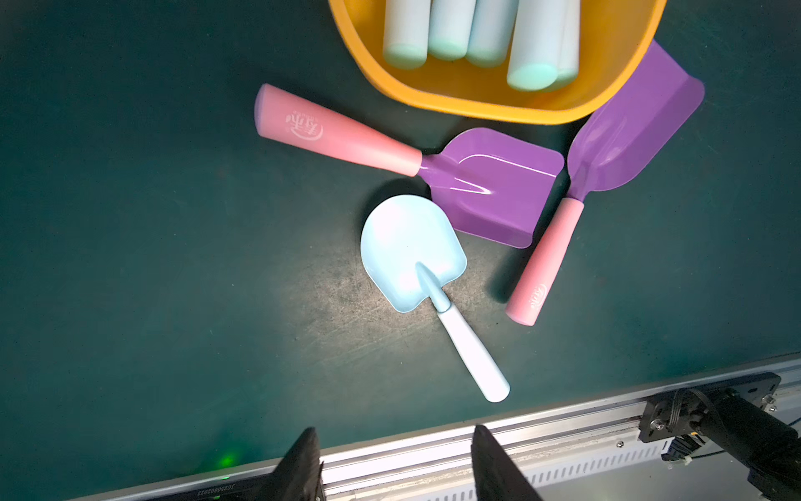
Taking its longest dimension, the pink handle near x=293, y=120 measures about 0.104 metres.
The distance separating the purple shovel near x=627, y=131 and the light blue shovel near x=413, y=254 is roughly 0.190 metres.
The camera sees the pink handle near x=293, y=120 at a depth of 0.159 metres.
